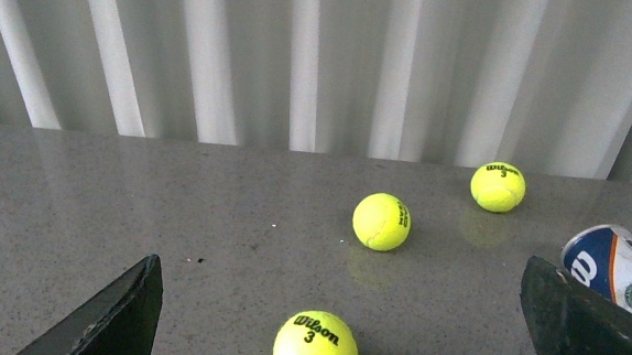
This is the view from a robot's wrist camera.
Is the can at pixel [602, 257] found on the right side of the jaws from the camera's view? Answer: Yes.
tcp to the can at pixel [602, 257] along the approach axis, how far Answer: 9.3in.
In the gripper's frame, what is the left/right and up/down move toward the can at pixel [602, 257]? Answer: Right: 10.8in; down: 7.6in.
